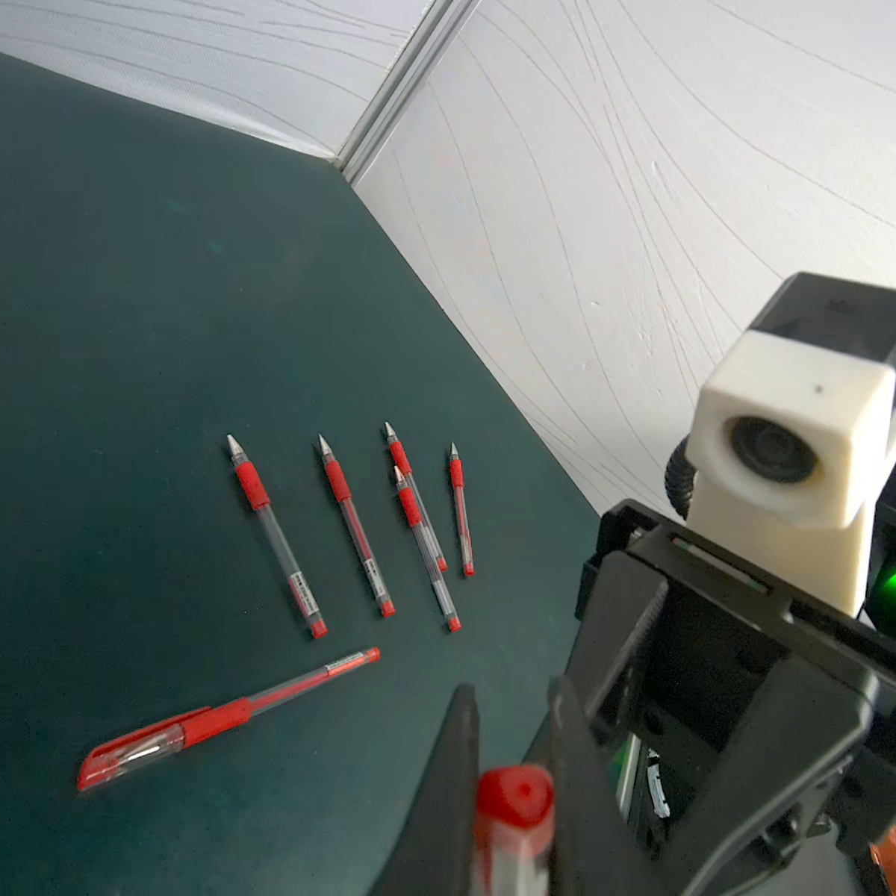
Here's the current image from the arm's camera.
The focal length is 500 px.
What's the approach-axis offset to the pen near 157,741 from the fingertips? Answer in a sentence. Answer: The along-axis distance from the fingertips to the pen near 157,741 works out to 7.5 cm.
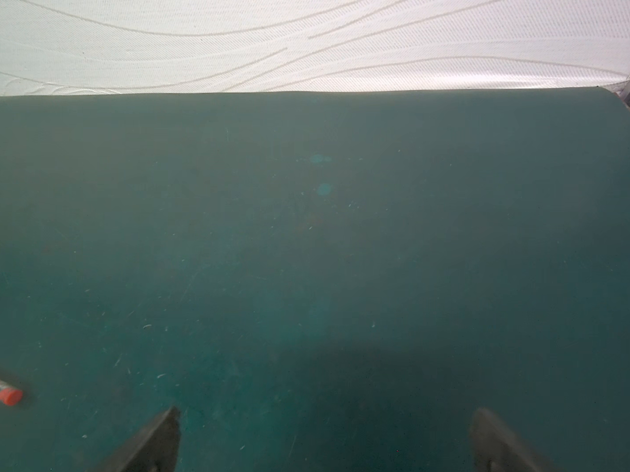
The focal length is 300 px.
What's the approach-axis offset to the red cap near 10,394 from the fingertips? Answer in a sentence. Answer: The along-axis distance from the fingertips to the red cap near 10,394 works out to 6.2 cm.
